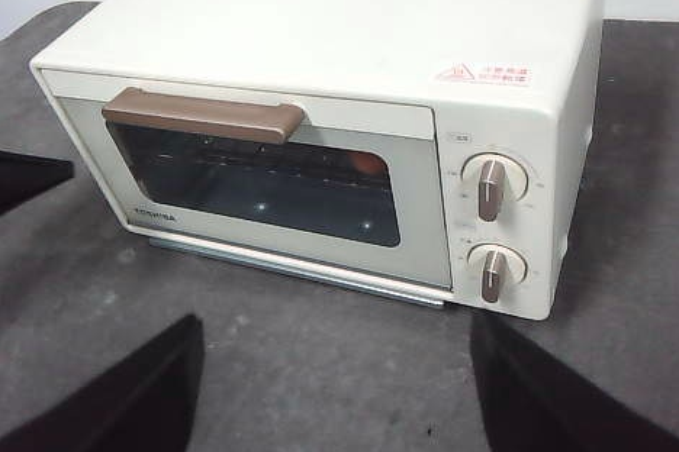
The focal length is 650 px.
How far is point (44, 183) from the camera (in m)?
0.471
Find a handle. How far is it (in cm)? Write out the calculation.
Position in the image: (135, 106)
Edge pixels: (200, 134), (204, 99)
Size in pixels = sqrt((204 - 200)^2 + (134 - 99)^2) = 35 px
Real size: about 2.3 cm
Depth = focal length * real size / size in pixels = 650 * 2.3 / 35 = 42.7 cm
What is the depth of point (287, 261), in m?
0.512
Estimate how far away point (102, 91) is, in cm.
45.1
